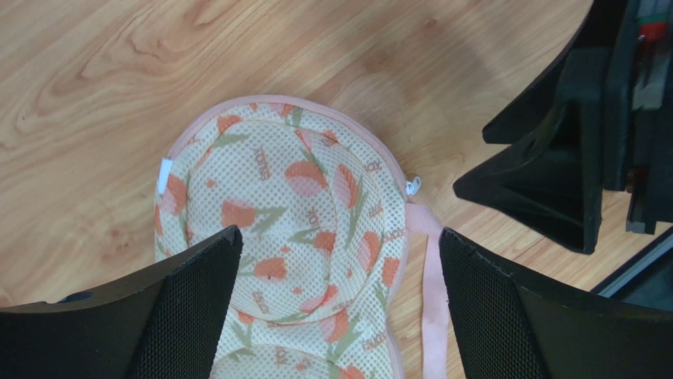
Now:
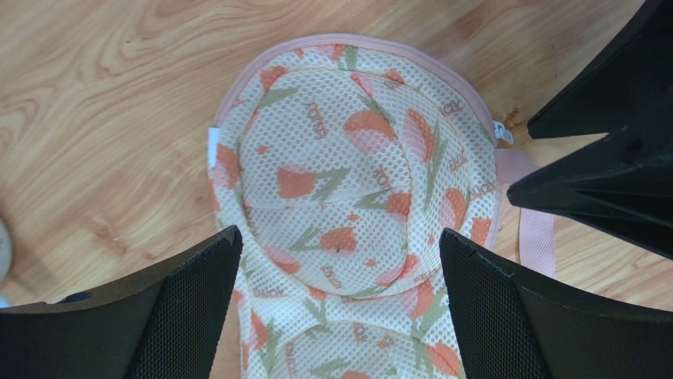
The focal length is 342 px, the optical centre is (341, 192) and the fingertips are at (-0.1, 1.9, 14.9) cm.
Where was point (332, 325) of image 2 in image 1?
[255, 348]
